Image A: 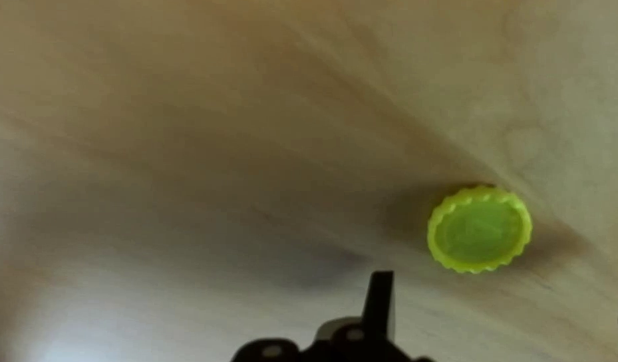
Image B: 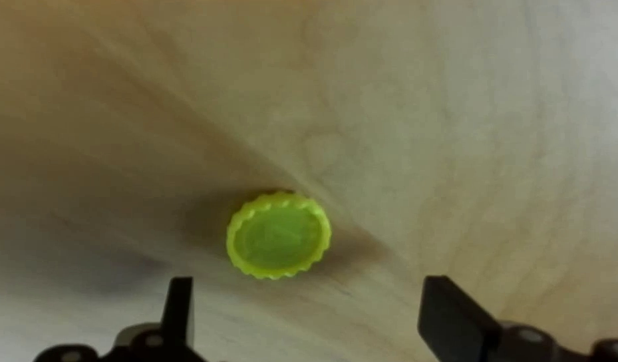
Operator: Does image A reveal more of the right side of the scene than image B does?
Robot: No
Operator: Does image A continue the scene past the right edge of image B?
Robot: No
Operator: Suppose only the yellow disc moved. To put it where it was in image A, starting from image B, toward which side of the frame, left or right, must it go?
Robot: Right
